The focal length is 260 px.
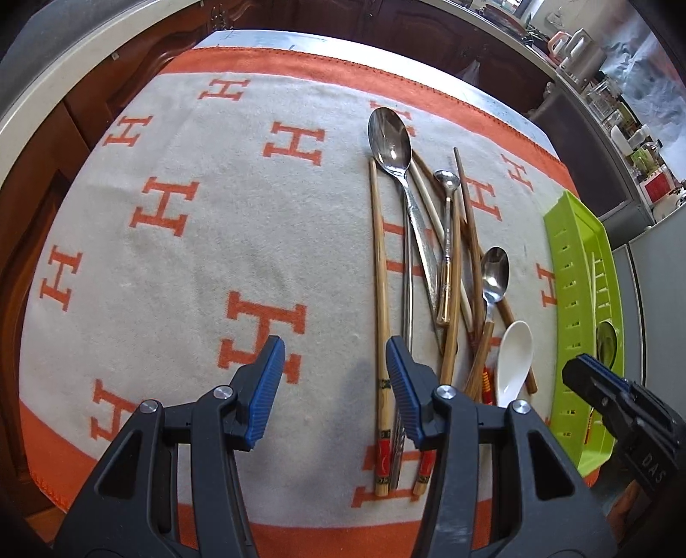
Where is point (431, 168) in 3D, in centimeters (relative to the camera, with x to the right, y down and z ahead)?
(8.6, -9.2, 21.5)

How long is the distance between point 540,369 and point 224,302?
25.5 centimetres

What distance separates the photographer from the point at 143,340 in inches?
4.80

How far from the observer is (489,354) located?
164mm

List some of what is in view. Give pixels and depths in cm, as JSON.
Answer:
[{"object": "large metal spoon", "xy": [392, 144], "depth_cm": 19.3}, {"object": "small gold-handled spoon", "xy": [446, 253], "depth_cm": 17.7}]

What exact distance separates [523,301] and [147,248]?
0.965ft

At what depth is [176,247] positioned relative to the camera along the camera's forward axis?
0.477 ft

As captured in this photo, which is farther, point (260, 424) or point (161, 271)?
point (161, 271)

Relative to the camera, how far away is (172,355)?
0.124 metres

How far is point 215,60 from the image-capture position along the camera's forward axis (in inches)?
8.84

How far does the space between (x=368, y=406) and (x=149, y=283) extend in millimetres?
152

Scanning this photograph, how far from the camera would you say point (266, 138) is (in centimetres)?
18.9

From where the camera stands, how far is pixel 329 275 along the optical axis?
0.526 feet

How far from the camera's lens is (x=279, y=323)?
14.5 cm

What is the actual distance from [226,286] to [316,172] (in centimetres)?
10.4

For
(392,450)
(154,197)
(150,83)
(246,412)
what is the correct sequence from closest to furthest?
(246,412)
(392,450)
(154,197)
(150,83)

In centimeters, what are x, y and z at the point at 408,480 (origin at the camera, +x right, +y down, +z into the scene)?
(4.5, 13.3, 12.3)

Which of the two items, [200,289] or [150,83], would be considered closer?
[200,289]
